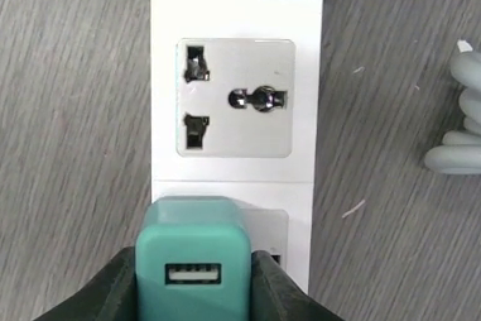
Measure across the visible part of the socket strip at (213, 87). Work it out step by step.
Physical size ≈ 4.8 cm
Edges: (152, 87), (318, 87)
Apparent size = 318 - 152 = 166 px
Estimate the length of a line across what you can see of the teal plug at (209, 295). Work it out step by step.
Physical size ≈ 2.5 cm
Edges: (138, 295), (249, 295)
Apparent size = 249 - 138 = 111 px
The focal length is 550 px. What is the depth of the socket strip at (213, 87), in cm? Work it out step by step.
Distance = focal length * physical size / apparent size = 550 * 4.8 / 166 = 15.9 cm
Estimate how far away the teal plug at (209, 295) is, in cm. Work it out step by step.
Distance = focal length * physical size / apparent size = 550 * 2.5 / 111 = 12.4 cm
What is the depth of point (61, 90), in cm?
18.6
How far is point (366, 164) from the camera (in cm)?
19.4
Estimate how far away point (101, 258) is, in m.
0.20
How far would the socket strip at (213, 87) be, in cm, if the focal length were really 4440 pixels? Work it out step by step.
Distance = focal length * physical size / apparent size = 4440 * 4.8 / 166 = 128.4 cm
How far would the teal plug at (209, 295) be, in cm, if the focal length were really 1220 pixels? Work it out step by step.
Distance = focal length * physical size / apparent size = 1220 * 2.5 / 111 = 27.5 cm
